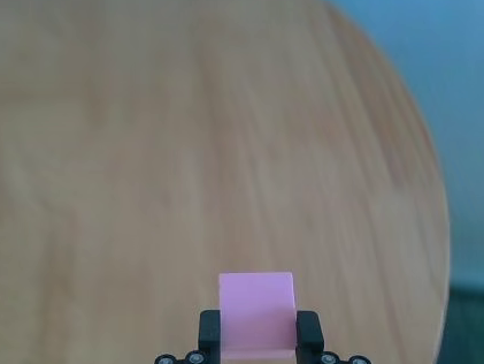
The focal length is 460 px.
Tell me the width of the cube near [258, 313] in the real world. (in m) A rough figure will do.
approx. 0.03 m
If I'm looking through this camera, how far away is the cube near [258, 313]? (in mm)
approx. 171 mm
